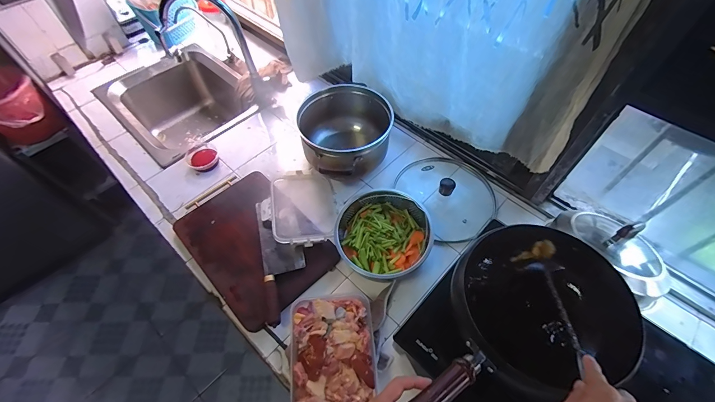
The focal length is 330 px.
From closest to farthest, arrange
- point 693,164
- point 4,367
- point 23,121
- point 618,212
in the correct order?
point 693,164
point 618,212
point 23,121
point 4,367

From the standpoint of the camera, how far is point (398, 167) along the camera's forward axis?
0.923 m

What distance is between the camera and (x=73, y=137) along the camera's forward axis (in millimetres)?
1196

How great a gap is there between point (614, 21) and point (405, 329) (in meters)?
0.596

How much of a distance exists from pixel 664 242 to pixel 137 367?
1.702m

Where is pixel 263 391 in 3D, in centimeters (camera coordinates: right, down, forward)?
(-35.2, 71.1, 122.6)

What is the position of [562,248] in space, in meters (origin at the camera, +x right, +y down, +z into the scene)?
(0.369, 0.085, 0.592)

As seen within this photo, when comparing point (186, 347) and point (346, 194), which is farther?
point (186, 347)

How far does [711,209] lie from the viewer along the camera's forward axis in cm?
64.6

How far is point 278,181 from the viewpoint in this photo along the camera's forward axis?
0.855 metres

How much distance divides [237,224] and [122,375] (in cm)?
96.4

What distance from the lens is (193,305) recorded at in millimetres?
1362

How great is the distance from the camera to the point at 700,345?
2.077 feet

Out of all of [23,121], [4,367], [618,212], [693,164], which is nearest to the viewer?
[693,164]

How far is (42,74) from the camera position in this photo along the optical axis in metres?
1.074

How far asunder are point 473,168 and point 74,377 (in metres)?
1.605

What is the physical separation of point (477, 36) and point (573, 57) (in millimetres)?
187

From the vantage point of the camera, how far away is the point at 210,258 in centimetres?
73.3

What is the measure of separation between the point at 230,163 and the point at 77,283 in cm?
111.3

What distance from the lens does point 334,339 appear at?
60.0 centimetres

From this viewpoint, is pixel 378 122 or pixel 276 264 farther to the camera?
pixel 378 122

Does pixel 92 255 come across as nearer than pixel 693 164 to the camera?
No

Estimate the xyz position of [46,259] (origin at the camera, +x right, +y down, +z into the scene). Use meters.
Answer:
(-1.456, 0.274, 1.540)
